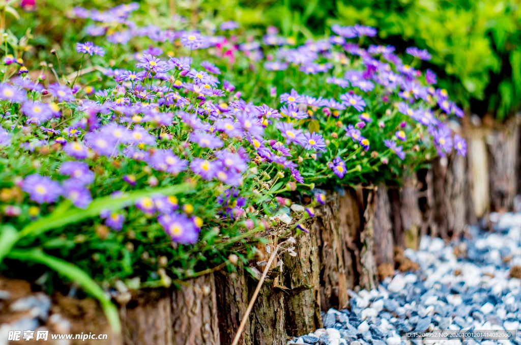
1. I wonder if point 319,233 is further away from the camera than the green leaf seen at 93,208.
yes
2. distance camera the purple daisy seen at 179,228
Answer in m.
It's 0.319 metres away.
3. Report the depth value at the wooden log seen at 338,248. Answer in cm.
I'd say 51.1 centimetres.
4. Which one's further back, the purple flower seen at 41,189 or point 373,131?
Point 373,131 is further away.
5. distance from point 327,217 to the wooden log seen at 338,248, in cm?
Straight line: 4.4 centimetres.
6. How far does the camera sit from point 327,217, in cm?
Somewhere near 48.8 centimetres.
